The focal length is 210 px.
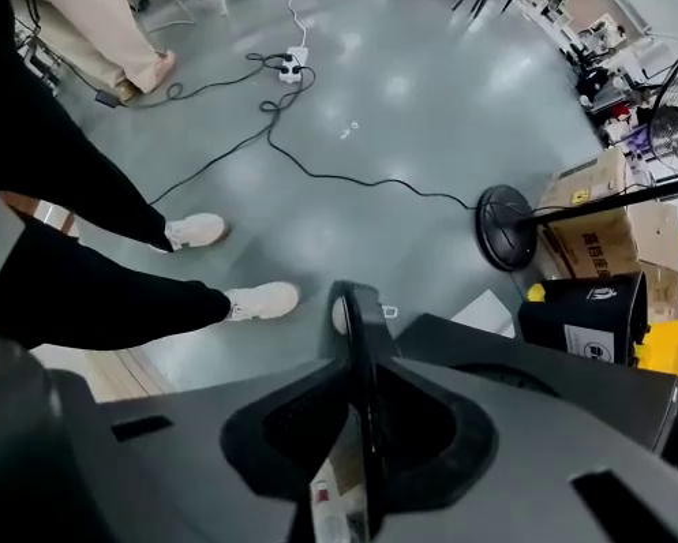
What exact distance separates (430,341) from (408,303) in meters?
0.20

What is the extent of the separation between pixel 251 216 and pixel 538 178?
1502mm

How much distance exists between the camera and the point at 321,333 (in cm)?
70.2

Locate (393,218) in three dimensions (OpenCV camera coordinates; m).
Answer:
(0.201, -0.195, 0.728)

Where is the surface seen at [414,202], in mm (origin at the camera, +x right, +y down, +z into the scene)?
(288, -267, 736)

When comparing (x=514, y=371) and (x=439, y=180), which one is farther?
(x=439, y=180)

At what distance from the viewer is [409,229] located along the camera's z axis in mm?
734

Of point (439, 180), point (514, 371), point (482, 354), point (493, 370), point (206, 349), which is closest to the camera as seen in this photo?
point (514, 371)

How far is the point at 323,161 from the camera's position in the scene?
0.70 metres

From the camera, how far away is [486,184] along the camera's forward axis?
0.77 m

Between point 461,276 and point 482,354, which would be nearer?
point 482,354

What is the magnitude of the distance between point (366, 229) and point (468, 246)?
0.45 meters

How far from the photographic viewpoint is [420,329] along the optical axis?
640 mm

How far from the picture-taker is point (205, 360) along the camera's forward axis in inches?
25.75

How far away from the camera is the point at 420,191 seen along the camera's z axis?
2.422 ft

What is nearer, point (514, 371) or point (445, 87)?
point (514, 371)

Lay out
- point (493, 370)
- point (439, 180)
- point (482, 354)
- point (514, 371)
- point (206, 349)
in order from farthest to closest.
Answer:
1. point (439, 180)
2. point (206, 349)
3. point (482, 354)
4. point (493, 370)
5. point (514, 371)

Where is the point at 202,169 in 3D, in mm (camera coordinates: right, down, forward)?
(-522, -372, 661)

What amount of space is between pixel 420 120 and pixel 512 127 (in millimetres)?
671

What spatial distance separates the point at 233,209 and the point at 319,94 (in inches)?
23.30

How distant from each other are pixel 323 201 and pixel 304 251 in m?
0.19

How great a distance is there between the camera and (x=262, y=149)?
68.2 cm

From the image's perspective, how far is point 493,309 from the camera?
0.73m
